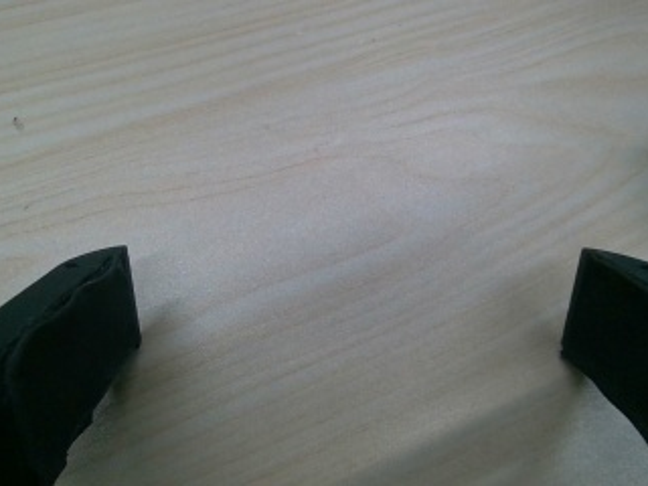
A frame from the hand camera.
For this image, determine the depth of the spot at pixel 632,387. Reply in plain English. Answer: The spot at pixel 632,387 is at a depth of 72 mm.
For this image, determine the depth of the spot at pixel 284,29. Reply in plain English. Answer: The spot at pixel 284,29 is at a depth of 140 mm.
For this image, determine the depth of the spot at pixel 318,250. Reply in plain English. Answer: The spot at pixel 318,250 is at a depth of 106 mm.
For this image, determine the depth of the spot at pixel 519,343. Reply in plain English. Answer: The spot at pixel 519,343 is at a depth of 97 mm.
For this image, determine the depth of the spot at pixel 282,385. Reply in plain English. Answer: The spot at pixel 282,385 is at a depth of 92 mm.
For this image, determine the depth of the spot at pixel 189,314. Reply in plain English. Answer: The spot at pixel 189,314 is at a depth of 98 mm.
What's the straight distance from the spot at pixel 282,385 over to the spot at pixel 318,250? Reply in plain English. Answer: The distance of the spot at pixel 282,385 from the spot at pixel 318,250 is about 32 mm.
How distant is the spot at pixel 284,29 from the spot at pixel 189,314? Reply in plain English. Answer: The actual distance between the spot at pixel 189,314 and the spot at pixel 284,29 is close to 96 mm.
